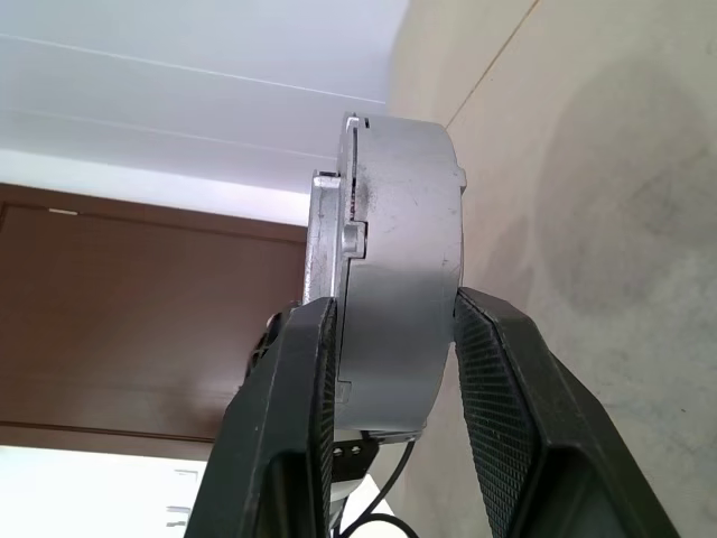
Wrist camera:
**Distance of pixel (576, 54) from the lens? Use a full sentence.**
The distance between the lens and pixel (576, 54) is 21.3 cm.

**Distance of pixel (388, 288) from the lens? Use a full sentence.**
The distance between the lens and pixel (388, 288) is 9.6 cm.

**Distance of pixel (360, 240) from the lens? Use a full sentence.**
The distance between the lens and pixel (360, 240) is 9.6 cm.

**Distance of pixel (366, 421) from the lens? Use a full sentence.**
The distance between the lens and pixel (366, 421) is 11.0 cm.

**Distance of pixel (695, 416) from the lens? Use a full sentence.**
The distance between the lens and pixel (695, 416) is 13.1 cm.

